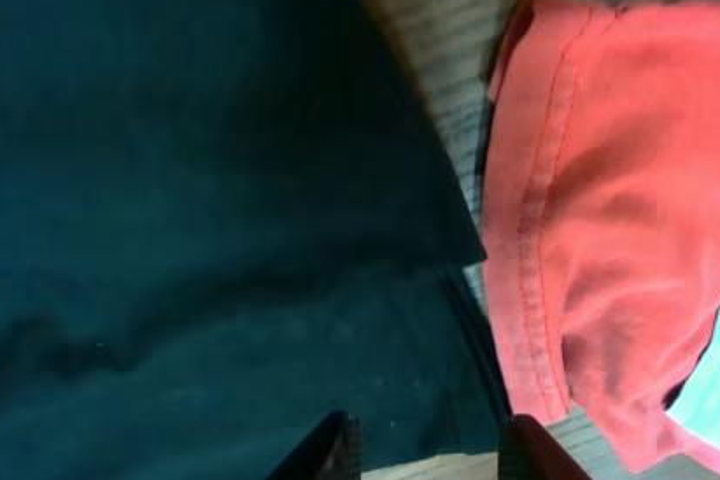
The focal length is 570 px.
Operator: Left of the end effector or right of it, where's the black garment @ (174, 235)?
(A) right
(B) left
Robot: B
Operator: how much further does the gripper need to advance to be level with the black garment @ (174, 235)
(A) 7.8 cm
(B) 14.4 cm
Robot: A
